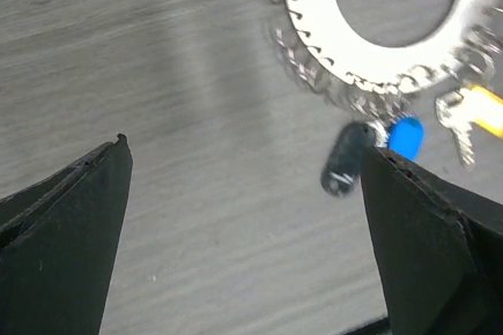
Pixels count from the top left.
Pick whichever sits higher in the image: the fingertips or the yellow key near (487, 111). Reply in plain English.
The yellow key near (487, 111) is higher in the image.

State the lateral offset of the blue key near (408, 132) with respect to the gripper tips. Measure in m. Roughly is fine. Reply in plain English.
I need to move sideways to line up with the blue key near (408, 132), and the move is 0.10m to the right.

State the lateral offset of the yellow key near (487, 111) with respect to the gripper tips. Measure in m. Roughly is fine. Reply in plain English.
I need to move sideways to line up with the yellow key near (487, 111), and the move is 0.15m to the right.

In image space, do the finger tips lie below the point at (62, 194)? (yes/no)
No.

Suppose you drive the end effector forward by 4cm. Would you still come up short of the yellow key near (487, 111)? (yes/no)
Yes

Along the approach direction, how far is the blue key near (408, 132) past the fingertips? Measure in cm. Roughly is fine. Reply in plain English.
Ignoring sideways offset, the blue key near (408, 132) is ahead of the fingertips along the gripper's pointing direction by 8cm.

